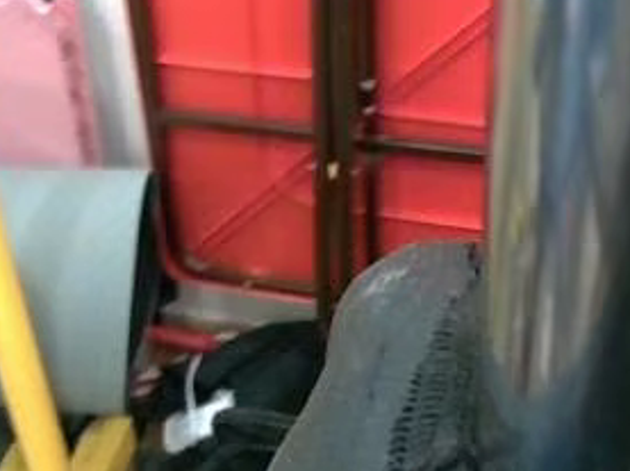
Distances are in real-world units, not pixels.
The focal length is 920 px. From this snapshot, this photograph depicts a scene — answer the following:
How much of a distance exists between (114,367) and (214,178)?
22.3 centimetres

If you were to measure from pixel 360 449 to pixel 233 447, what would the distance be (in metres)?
0.785

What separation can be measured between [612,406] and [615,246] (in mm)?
11

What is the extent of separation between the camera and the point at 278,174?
3.376 feet

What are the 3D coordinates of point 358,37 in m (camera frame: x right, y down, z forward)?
(0.041, -0.188, 0.867)

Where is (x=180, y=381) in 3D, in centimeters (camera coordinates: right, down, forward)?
(-15.7, 17.3, 118.8)

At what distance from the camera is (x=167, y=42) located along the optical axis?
981mm

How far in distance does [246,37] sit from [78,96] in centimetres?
22.8

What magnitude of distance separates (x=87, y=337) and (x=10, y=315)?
88mm

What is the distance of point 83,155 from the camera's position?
1095 millimetres

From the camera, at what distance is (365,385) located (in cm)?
7.0

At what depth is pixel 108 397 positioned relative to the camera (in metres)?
1.016

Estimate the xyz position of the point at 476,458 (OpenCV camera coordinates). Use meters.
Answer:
(0.011, 0.015, 0.064)

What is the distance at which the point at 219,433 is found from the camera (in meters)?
0.834

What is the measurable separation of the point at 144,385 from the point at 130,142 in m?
0.303

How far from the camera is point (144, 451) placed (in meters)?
1.161

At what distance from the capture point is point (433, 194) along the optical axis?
0.979 meters

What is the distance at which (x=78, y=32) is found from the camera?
1048 millimetres
